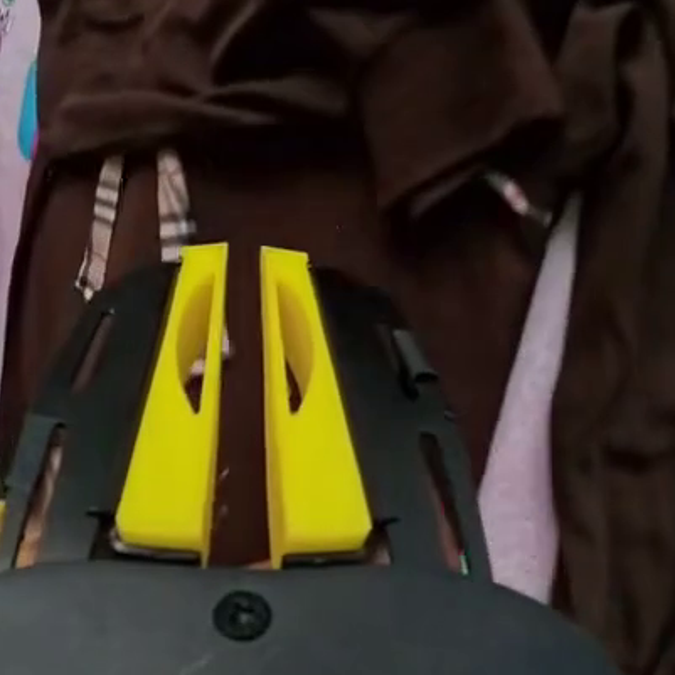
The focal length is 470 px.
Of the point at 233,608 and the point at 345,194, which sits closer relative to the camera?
the point at 233,608

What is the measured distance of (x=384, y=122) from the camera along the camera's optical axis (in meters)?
0.23

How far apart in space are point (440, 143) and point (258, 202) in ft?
0.43

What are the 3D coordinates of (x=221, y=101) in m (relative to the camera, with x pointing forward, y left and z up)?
(0.274, 0.072, 0.152)

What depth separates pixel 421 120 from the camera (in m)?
0.23

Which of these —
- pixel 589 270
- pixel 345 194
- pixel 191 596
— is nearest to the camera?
pixel 191 596

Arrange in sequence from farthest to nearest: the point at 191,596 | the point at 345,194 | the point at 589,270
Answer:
the point at 345,194 → the point at 589,270 → the point at 191,596

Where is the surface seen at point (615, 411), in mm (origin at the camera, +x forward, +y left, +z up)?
(217, -137, -40)

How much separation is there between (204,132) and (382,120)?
13.4 centimetres

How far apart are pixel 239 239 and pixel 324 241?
0.07 m

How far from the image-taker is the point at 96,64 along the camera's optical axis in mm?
375

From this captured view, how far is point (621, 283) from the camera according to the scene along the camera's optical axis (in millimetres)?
196

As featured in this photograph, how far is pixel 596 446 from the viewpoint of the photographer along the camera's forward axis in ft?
0.73

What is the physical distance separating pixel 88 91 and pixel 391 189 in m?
0.35

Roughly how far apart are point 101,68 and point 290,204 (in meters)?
0.28

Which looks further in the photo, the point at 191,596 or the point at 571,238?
the point at 571,238

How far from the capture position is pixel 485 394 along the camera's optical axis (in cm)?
25.2

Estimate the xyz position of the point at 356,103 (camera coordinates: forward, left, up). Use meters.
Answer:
(0.244, -0.014, 0.129)

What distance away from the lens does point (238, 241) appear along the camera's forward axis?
316 millimetres

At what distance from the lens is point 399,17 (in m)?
0.22

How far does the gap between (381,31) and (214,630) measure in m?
0.27

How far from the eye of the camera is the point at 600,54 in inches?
6.77
